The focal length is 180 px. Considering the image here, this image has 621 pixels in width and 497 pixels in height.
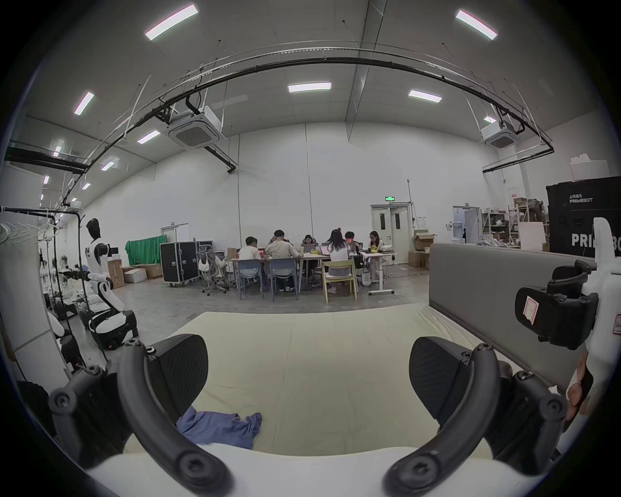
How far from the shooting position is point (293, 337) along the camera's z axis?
1.071m

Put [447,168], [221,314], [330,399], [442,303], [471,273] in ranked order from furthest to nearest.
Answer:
[447,168] → [221,314] → [442,303] → [471,273] → [330,399]

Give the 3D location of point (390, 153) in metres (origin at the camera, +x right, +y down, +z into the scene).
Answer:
(3.045, -3.660, 5.948)

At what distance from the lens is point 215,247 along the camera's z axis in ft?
20.675

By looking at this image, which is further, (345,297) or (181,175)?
(181,175)

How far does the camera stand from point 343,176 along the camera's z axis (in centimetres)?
604.3

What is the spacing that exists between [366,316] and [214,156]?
25.227ft

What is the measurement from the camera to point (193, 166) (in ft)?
20.138

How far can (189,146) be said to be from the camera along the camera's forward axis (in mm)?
3004

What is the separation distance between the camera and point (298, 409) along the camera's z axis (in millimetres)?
502

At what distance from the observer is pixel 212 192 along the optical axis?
6183mm

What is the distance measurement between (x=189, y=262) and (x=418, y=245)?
7461 millimetres

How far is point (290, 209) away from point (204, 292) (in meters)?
3.793

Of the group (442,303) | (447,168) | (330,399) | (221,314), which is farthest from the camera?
(447,168)

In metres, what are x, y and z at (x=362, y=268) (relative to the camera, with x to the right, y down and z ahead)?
(1.261, 0.457, 4.324)

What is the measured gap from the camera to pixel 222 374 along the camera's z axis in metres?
0.684

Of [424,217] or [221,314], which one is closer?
[221,314]

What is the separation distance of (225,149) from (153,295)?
5.747 metres

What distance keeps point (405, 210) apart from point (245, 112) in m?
6.669

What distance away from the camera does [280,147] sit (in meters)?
6.020

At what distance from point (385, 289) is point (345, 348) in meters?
2.956

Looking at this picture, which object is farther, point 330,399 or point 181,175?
point 181,175

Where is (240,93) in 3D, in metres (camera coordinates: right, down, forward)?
(-2.031, -4.536, 3.823)
